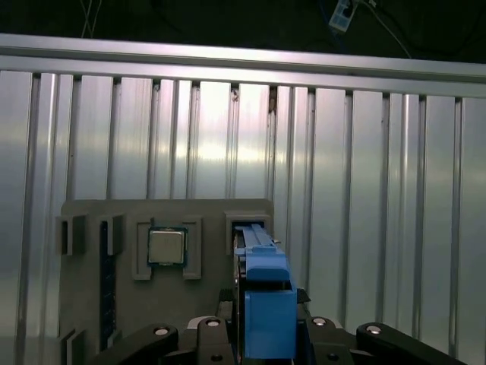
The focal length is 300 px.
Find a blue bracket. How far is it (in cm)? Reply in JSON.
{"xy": [270, 309], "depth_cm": 11.7}
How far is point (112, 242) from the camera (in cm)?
27.1
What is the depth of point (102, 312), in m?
0.268
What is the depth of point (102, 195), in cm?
30.1
